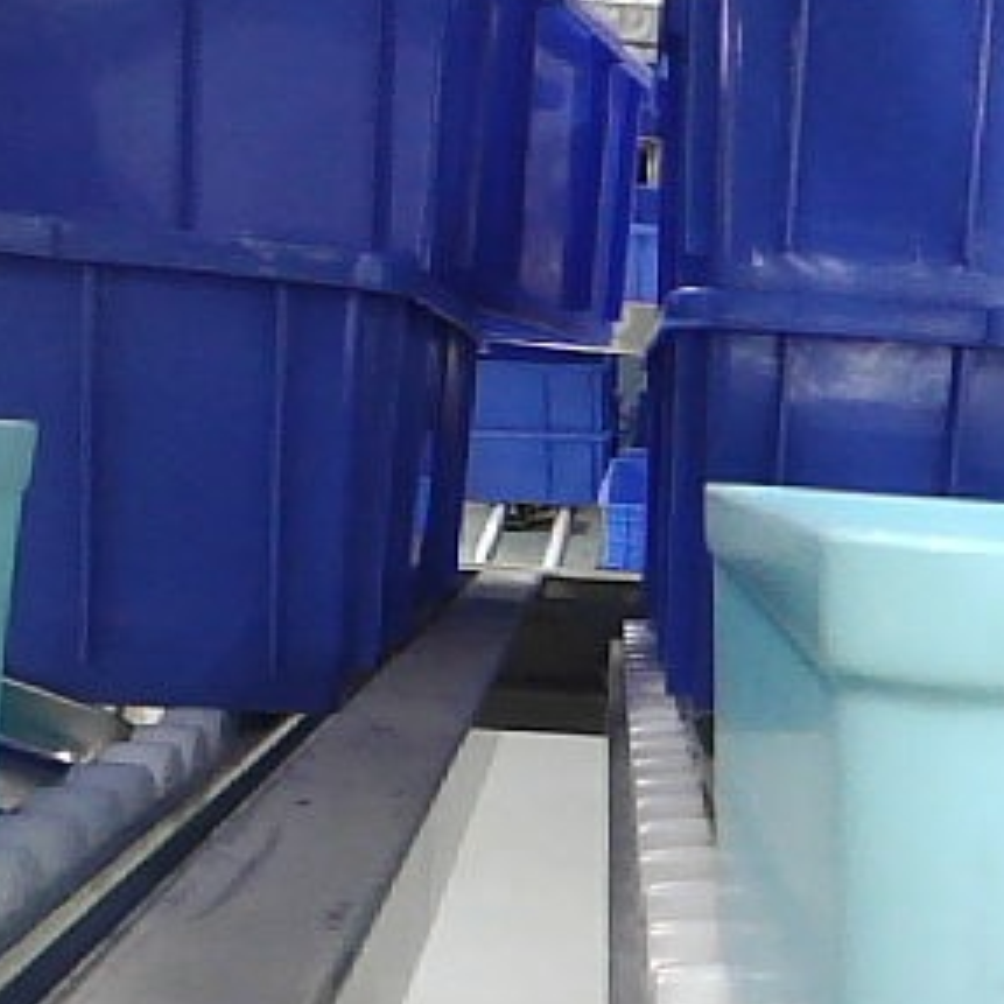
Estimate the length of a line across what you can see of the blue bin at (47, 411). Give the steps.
Real span ≈ 15.9 cm
Edge pixels: (21, 676), (65, 230)
Apparent span = √((65 - 21)² + (676 - 230)²) = 448 px
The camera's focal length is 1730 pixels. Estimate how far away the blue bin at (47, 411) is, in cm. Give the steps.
Depth = focal length · real span / apparent span = 1730 · 15.9 / 448 = 61.4 cm
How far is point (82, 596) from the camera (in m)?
0.624
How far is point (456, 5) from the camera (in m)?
0.682
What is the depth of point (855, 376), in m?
0.626
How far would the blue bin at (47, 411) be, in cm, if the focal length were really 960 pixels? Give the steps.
Depth = focal length · real span / apparent span = 960 · 15.9 / 448 = 34.1 cm
